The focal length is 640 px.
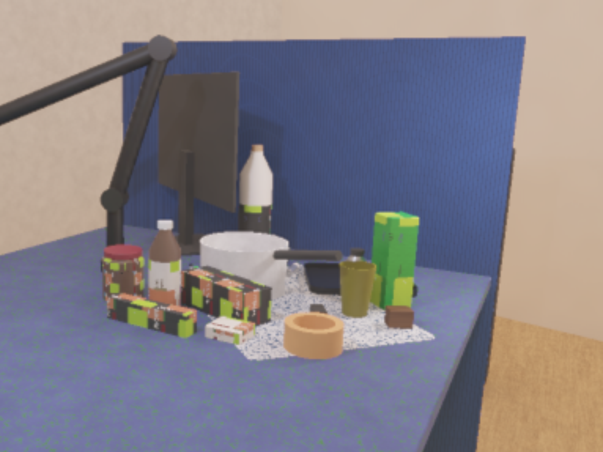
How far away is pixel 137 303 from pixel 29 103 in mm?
562

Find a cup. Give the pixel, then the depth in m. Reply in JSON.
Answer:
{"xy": [356, 287], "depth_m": 1.316}

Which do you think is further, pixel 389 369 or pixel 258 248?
pixel 258 248

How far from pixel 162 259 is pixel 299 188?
75.8 cm

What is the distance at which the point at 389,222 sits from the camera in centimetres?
136.1

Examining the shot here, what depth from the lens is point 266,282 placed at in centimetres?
139.5

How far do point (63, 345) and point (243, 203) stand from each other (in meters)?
0.723

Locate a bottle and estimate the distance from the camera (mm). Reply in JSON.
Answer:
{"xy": [255, 194], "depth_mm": 1693}

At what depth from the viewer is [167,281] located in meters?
1.255

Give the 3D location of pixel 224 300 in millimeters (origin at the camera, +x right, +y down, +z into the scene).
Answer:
(-153, 146, 1255)

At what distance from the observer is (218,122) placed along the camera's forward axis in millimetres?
1653

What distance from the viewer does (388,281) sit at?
1382 millimetres

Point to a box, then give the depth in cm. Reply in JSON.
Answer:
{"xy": [230, 329], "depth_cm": 115.9}

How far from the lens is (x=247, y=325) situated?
3.901 ft

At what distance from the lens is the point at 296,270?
1638 millimetres

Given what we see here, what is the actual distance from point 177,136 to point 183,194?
202 millimetres

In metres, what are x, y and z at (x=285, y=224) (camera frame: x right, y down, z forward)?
(-0.050, -0.005, 1.966)

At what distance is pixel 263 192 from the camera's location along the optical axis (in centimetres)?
169.9
